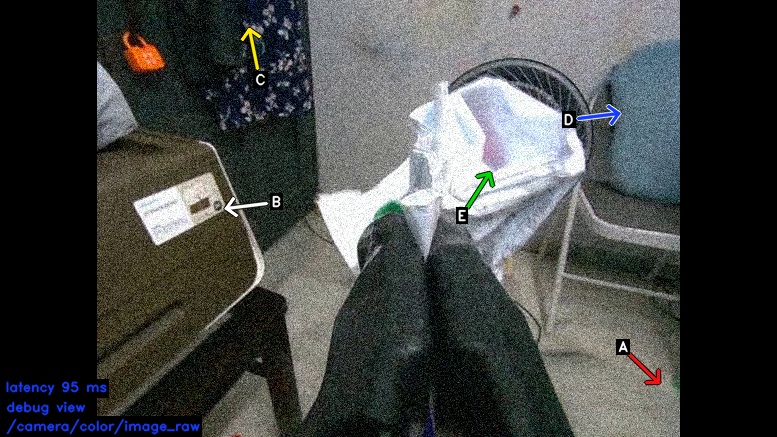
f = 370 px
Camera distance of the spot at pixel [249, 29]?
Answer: 40.6 inches
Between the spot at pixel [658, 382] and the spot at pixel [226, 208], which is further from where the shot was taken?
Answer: The spot at pixel [658, 382]
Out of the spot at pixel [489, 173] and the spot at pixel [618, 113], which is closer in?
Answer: The spot at pixel [489, 173]
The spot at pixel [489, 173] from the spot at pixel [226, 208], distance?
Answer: 16.8 inches
